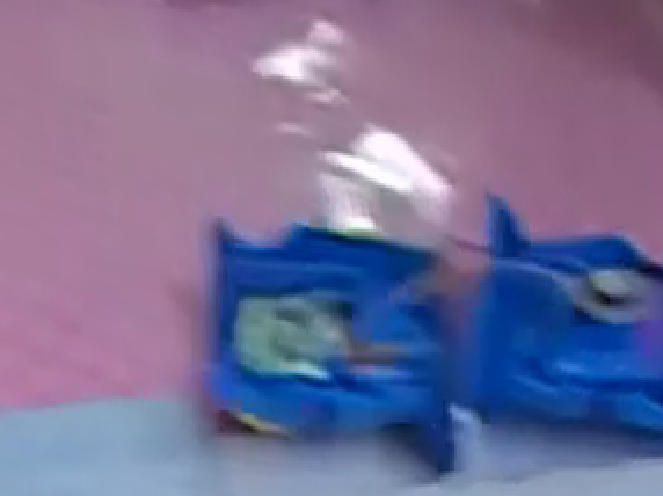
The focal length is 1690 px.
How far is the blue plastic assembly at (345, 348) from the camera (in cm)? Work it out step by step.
Opposite edges: (219, 222), (449, 471)
Physical size ≈ 10.8 cm
Size in the image = √((449 − 219)² + (471 − 222)²) = 339 px
Depth = focal length × physical size / size in the image = 1690 × 10.8 / 339 = 53.8 cm
